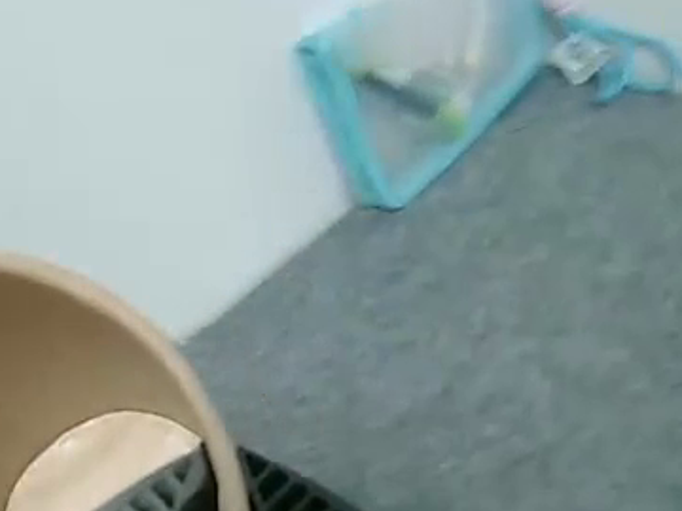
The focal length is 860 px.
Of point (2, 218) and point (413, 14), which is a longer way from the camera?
Point (413, 14).
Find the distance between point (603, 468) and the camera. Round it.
About 14 inches.
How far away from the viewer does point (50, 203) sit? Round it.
About 17 inches.
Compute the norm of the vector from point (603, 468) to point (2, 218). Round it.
About 12 inches.
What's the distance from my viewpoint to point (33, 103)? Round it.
About 16 inches.
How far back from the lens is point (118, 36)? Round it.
About 16 inches.
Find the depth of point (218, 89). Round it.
About 18 inches.
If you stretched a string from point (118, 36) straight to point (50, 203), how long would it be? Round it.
About 3 inches.
